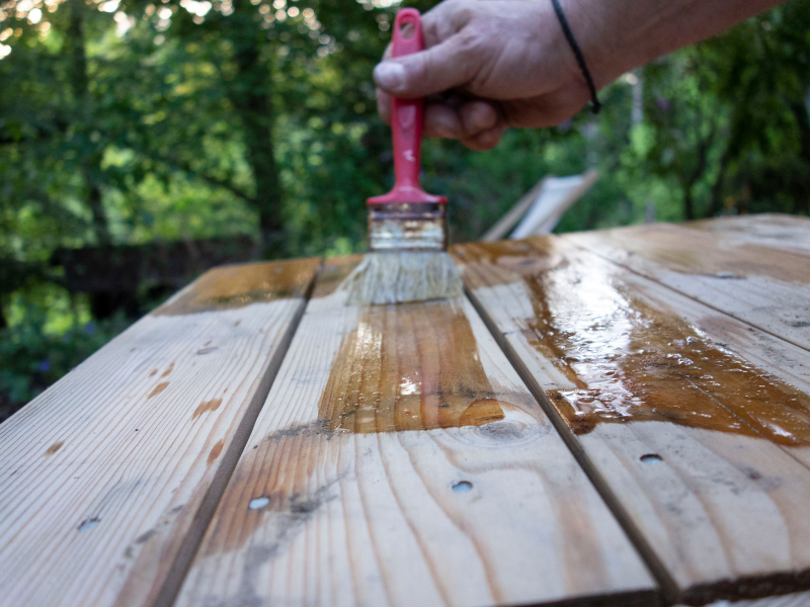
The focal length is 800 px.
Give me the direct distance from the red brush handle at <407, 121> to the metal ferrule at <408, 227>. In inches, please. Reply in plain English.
A straight line from the red brush handle at <407, 121> to the metal ferrule at <408, 227> would be 3.5 inches long.
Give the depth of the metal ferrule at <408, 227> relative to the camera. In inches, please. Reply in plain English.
The camera is separated from the metal ferrule at <408, 227> by 20.1 inches.
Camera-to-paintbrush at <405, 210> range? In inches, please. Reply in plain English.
Relative to the camera, the paintbrush at <405, 210> sits at a depth of 20.1 inches.
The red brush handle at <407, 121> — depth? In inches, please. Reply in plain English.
The distance between the lens and the red brush handle at <407, 121> is 21.9 inches.
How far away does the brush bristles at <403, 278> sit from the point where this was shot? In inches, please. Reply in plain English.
The depth of the brush bristles at <403, 278> is 18.5 inches.
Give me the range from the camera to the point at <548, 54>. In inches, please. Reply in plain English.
In this image, the depth of the point at <548, 54> is roughly 21.2 inches.
